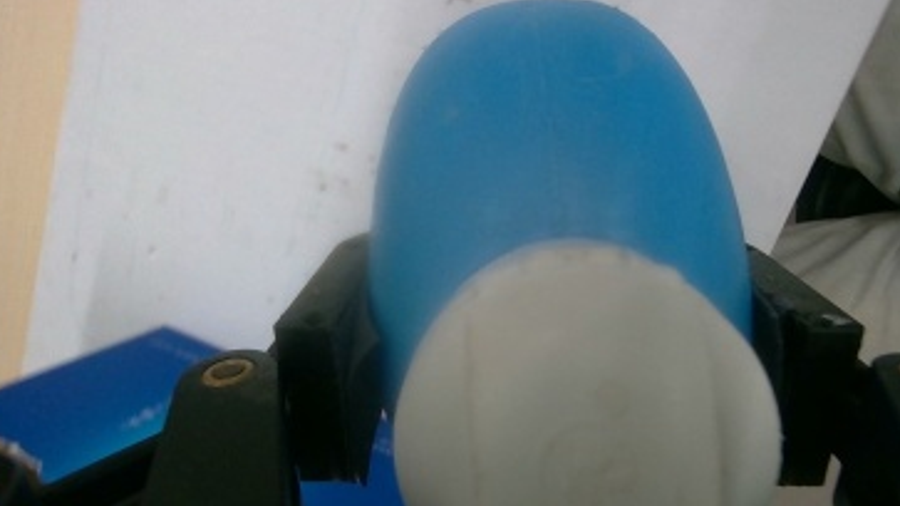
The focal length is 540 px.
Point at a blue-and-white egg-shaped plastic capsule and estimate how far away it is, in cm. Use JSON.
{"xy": [573, 378], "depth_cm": 5.9}
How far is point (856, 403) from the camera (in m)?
0.074
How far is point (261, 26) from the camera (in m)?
0.360
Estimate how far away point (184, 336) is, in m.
0.406
